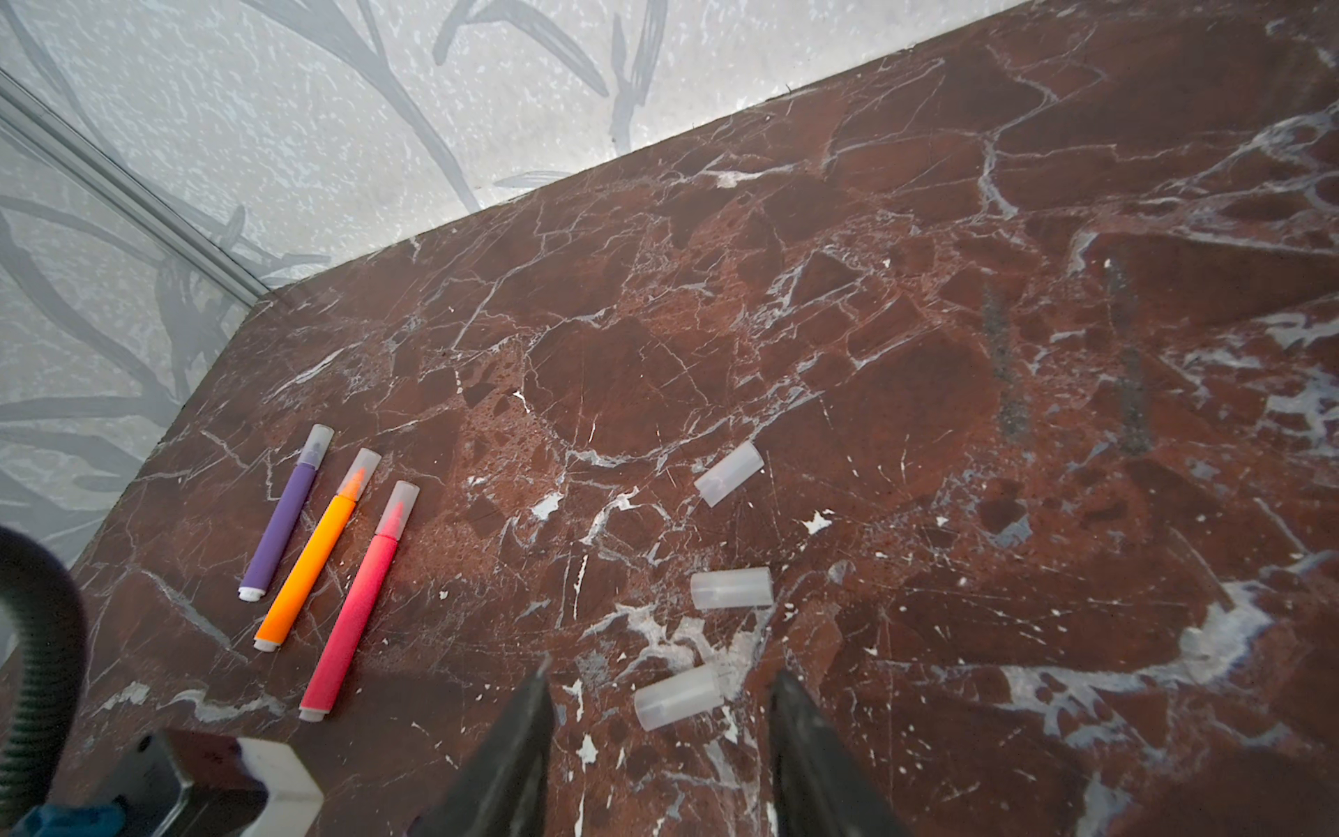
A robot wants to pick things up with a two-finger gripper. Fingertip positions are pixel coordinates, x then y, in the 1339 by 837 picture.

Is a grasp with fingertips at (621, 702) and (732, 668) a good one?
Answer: Yes

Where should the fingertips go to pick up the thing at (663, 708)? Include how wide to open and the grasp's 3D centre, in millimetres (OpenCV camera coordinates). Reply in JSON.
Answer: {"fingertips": [[669, 651], [686, 752]], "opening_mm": 37, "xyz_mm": [10, 113, 206]}

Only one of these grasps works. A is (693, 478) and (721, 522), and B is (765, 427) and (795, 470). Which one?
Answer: A

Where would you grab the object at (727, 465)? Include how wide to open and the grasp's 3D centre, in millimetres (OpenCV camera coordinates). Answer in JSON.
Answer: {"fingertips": [[713, 458], [753, 504]], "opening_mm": 35, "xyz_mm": [42, 29, 249]}

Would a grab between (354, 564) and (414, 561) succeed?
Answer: Yes

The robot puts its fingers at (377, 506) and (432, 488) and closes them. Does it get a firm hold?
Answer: No

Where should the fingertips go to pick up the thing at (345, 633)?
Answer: [[343, 596], [409, 571]]

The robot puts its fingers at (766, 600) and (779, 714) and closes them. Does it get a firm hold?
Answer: No

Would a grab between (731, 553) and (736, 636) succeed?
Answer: Yes

